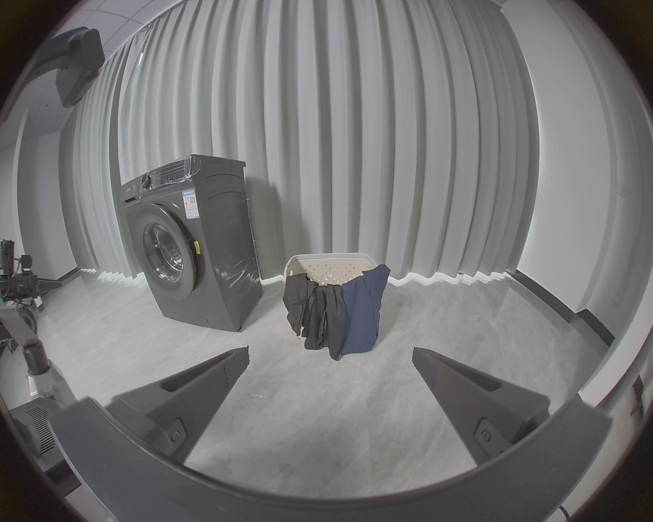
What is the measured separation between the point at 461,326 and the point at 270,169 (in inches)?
57.69

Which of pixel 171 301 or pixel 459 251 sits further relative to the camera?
pixel 459 251

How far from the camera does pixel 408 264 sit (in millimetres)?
1245

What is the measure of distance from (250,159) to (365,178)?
2.385 feet

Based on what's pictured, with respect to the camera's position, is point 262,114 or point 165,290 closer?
point 165,290

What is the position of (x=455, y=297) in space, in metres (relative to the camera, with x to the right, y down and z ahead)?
(0.879, 0.248, 1.034)

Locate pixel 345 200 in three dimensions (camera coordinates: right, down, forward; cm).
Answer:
(11.2, -36.7, 103.5)

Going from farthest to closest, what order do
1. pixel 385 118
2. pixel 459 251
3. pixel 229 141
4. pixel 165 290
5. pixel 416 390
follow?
pixel 459 251, pixel 229 141, pixel 385 118, pixel 165 290, pixel 416 390

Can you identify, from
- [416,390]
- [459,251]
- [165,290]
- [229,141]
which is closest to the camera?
[416,390]

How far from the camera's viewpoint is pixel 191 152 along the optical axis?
38.03 inches

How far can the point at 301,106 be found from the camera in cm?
86.2

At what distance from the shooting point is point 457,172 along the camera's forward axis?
95.5 cm

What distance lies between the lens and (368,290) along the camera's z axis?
619 millimetres

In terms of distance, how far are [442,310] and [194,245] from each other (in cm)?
132.6

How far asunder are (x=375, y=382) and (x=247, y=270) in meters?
0.840

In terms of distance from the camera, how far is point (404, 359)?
2.188 feet

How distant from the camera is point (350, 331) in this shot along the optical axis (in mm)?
651

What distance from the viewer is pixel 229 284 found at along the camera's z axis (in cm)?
76.1

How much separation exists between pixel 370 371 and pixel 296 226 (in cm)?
94.8

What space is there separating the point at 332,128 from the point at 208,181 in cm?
77.0

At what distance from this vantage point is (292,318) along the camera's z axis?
2.039 ft

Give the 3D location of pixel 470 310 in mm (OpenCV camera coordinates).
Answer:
(903, 309, 899)
